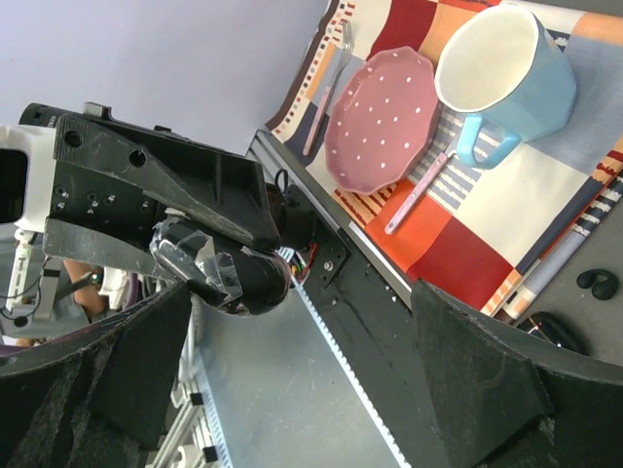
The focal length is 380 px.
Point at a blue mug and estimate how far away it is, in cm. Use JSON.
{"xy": [504, 75], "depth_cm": 32.9}
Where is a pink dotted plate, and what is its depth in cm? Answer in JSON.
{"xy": [385, 114], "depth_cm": 50.5}
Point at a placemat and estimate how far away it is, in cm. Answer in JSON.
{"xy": [490, 236], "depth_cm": 37.7}
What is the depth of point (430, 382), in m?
0.128
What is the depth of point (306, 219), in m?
0.572
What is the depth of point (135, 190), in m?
0.193
